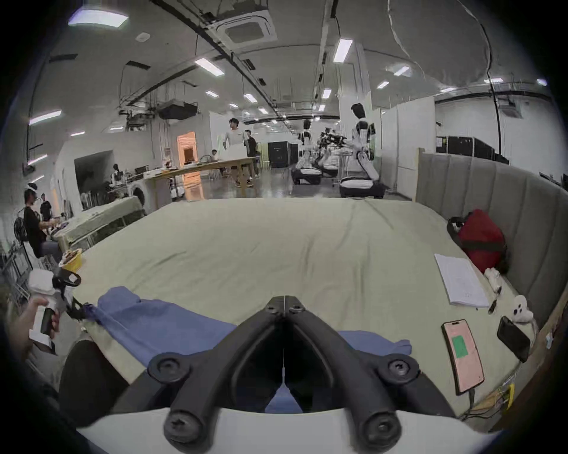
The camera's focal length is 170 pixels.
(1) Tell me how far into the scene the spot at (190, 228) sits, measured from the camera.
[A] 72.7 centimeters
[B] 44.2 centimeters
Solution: A
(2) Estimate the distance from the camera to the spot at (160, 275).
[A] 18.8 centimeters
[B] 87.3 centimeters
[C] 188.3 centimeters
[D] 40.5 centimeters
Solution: D
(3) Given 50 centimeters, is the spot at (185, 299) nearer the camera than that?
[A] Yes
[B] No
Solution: A
